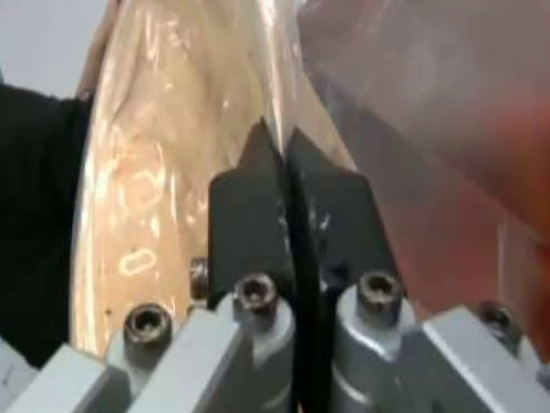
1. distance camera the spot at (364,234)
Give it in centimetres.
11 centimetres from the camera.
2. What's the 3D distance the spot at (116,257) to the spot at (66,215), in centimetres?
It comes to 62 centimetres.
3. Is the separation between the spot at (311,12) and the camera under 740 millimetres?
Yes.
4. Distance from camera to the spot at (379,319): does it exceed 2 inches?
Yes.
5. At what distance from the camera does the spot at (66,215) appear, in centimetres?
Somewhere near 77 centimetres.
